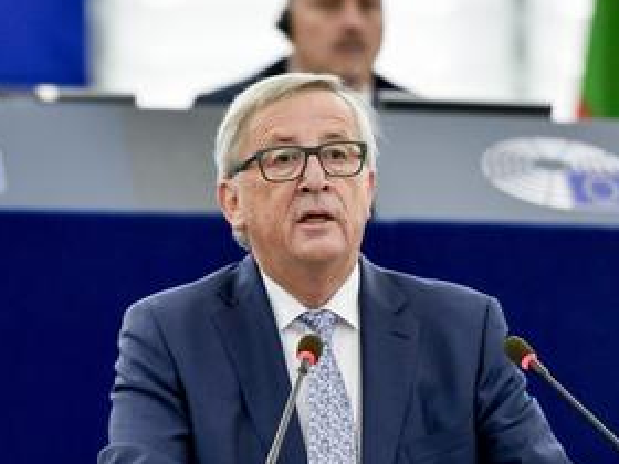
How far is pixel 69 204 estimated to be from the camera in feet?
31.5

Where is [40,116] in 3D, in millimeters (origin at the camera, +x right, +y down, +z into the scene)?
(-518, -224, 10027)

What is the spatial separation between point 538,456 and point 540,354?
237 centimetres

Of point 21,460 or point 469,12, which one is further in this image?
point 469,12

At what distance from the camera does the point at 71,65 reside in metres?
18.0

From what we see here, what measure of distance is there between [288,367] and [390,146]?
2.94 metres

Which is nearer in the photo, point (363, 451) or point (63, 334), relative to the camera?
point (363, 451)

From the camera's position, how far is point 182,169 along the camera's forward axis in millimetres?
9897

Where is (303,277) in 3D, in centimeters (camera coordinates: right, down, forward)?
(-1, 6, 727)

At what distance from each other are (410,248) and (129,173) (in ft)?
2.19

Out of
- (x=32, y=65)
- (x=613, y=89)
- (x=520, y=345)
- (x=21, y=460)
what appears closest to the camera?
(x=520, y=345)

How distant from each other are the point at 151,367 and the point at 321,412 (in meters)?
0.24

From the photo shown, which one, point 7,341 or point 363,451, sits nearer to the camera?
point 363,451

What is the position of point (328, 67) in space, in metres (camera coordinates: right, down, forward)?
(0.04, -0.36, 11.50)

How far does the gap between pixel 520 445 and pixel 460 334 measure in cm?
20

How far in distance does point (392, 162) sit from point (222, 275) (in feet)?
8.82

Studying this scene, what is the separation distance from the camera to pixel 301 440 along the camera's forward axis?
23.2ft

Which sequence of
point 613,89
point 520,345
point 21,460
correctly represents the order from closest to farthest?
point 520,345 < point 21,460 < point 613,89

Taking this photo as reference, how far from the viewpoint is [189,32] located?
18.9 meters

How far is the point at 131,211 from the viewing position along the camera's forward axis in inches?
373

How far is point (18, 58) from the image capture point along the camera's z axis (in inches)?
702

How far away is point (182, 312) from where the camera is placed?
23.7 feet

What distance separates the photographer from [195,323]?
7.19 meters
